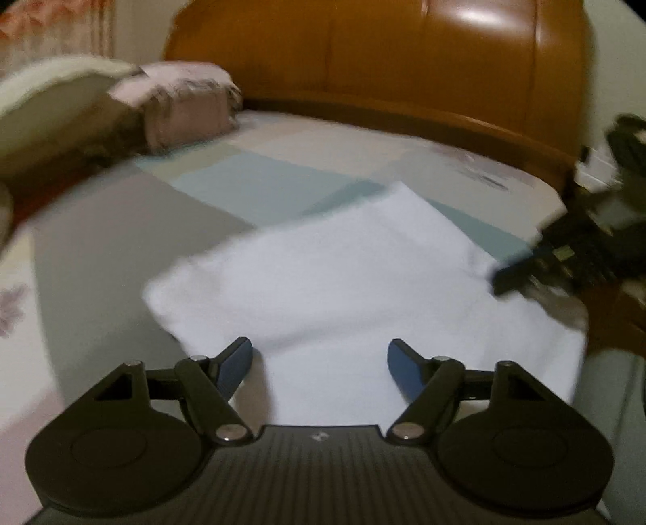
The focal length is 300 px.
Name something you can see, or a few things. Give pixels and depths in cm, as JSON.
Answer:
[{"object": "white garment", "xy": [343, 282], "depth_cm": 20.4}, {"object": "wooden headboard", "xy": [403, 61], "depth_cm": 55.1}]

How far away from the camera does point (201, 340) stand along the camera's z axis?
163 millimetres

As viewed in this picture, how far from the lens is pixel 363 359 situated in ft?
0.52

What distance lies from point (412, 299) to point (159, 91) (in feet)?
2.16

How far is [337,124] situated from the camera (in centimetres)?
67.1

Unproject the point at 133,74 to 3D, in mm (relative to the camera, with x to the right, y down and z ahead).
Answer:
(-383, -405, 429)

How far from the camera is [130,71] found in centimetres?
41.7

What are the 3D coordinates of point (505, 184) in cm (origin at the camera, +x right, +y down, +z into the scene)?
(29.0, -13.8, 39.7)

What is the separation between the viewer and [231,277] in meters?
0.21

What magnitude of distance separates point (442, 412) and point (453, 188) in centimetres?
36.5

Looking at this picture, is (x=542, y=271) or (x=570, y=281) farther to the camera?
(x=542, y=271)

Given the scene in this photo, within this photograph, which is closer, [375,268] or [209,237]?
[375,268]

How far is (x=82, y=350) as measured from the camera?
0.16m

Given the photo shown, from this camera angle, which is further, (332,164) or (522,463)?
(332,164)

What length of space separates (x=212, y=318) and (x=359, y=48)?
73.8 centimetres

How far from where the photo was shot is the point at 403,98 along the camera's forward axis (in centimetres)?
59.7

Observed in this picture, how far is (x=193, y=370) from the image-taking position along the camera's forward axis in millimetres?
90

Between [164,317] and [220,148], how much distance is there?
45.1 centimetres
